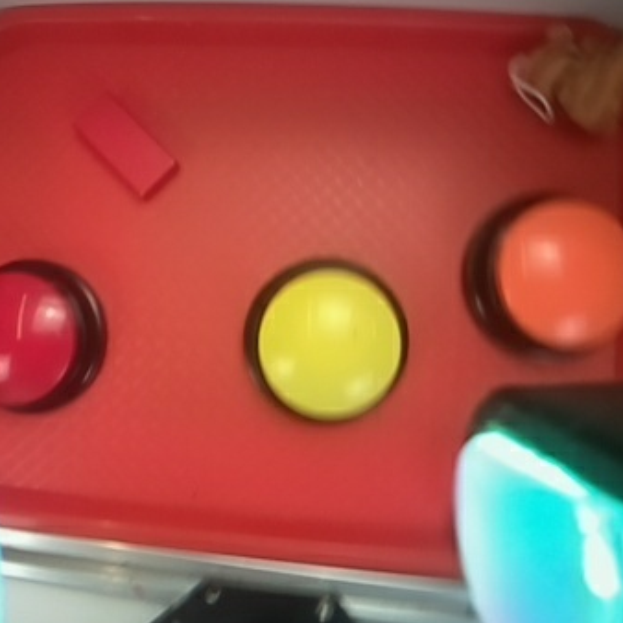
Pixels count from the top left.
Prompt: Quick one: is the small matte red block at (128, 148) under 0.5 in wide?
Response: No.

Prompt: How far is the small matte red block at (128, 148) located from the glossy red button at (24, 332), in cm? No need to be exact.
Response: Roughly 11 cm.

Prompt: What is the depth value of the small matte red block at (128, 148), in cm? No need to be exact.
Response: Roughly 34 cm.

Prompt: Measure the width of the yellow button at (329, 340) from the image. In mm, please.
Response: Roughly 81 mm.

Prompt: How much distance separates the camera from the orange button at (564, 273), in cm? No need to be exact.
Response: Roughly 29 cm.

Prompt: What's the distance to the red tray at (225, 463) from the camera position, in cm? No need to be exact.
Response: Roughly 33 cm.

